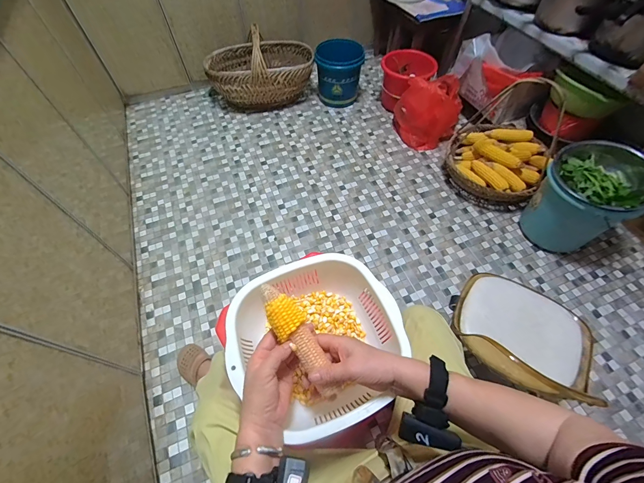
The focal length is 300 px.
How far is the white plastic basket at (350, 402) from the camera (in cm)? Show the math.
Endpoints: (315, 253), (315, 447)
Actual size ≈ 33.6 cm
Size in the image = 447 − 253 = 194 px
Depth = focal length × actual size ÷ size in the image = 300 × 33.6 ÷ 194 = 52.0 cm
